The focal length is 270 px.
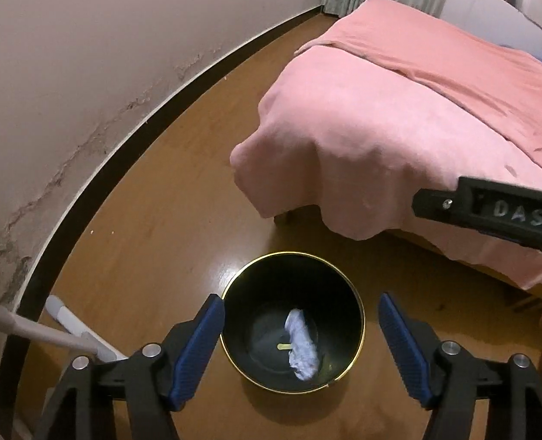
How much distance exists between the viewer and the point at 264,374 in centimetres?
49.1

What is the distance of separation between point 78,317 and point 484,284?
1324 mm

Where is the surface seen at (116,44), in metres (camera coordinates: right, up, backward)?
(-0.476, 0.523, -0.561)

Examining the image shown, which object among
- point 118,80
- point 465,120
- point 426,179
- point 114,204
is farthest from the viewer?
point 114,204

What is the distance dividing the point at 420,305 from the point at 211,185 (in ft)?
2.462

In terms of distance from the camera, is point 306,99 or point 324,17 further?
point 324,17

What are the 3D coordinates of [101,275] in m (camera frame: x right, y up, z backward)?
(-0.512, -0.157, -0.665)

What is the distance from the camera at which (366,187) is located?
0.399m

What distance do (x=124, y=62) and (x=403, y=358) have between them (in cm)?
93.8

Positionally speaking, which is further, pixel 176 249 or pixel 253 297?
pixel 176 249

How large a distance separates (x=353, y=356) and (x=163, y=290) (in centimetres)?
51.3

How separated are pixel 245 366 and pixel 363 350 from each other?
34.3 cm

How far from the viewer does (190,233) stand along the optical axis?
0.754 metres

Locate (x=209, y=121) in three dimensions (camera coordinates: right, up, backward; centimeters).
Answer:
(-26.1, 40.3, -102.4)

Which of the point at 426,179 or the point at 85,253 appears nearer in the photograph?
the point at 426,179

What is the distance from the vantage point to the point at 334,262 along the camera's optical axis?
72.9 cm

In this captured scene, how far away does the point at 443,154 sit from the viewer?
34.8 cm

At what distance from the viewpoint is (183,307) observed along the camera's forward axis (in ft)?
2.100

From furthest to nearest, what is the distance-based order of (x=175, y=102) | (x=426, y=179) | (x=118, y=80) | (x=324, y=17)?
(x=324, y=17) → (x=175, y=102) → (x=118, y=80) → (x=426, y=179)

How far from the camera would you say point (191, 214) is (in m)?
0.788

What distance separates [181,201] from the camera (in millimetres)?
810

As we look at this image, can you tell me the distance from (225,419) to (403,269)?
651 mm

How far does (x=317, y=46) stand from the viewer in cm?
56.2
